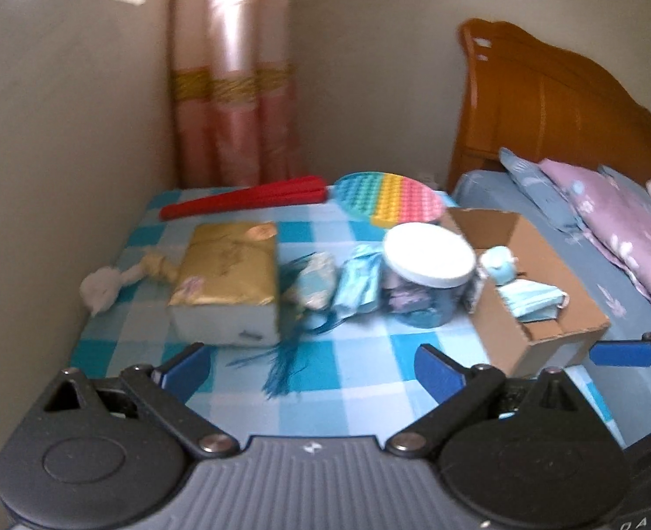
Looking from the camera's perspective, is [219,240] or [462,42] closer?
[219,240]

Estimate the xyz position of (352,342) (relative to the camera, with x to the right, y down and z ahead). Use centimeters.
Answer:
(2.6, 7.5, 31.2)

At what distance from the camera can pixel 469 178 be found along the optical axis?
109.2cm

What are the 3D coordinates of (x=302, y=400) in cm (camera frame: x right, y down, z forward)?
(-1.9, 11.3, 25.8)

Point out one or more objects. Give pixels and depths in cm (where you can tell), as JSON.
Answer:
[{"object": "teal tassel", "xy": [281, 365], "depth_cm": 28.5}, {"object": "gold tissue pack", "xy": [229, 273], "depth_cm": 28.6}, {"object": "white knotted rope toy", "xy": [106, 284]}, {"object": "small patterned pouch", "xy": [316, 278], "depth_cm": 35.2}]

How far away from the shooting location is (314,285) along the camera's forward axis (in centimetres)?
34.4

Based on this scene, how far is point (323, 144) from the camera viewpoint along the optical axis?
120.9 cm

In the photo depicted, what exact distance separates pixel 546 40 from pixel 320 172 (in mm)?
1252

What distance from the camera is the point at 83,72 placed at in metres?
0.245

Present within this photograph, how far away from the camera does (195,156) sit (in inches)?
25.57

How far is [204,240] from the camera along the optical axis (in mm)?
326

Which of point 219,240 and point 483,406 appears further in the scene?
point 219,240

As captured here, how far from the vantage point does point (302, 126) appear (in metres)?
1.155

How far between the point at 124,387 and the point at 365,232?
427mm

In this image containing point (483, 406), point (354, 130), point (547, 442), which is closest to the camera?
point (547, 442)

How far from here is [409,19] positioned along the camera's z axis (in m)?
0.936

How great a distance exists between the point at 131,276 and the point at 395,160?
1.173m

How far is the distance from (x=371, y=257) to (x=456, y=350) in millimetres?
132
